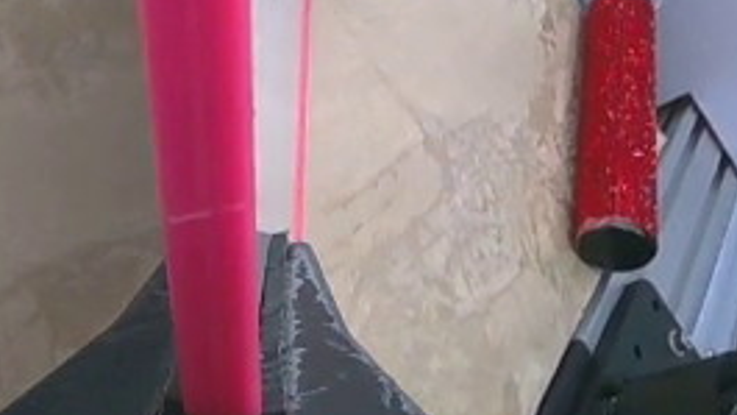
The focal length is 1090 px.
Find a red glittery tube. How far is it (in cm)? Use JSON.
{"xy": [616, 107], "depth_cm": 57.6}
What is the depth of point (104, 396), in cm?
8.8
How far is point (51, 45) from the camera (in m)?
0.35
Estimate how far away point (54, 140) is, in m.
0.33
